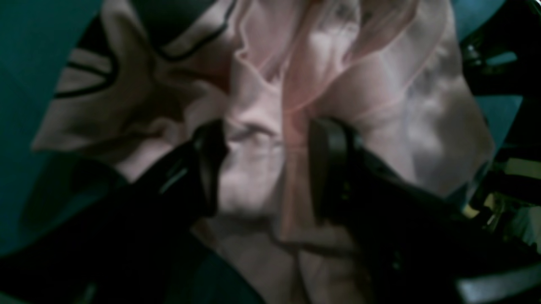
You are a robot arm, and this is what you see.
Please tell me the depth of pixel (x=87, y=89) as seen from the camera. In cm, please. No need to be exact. 8
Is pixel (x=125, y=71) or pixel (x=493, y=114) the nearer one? pixel (x=125, y=71)
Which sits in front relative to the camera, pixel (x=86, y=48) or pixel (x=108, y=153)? pixel (x=86, y=48)
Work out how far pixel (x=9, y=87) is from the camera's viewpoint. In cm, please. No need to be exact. 11
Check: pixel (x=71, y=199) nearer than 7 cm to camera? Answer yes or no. No.
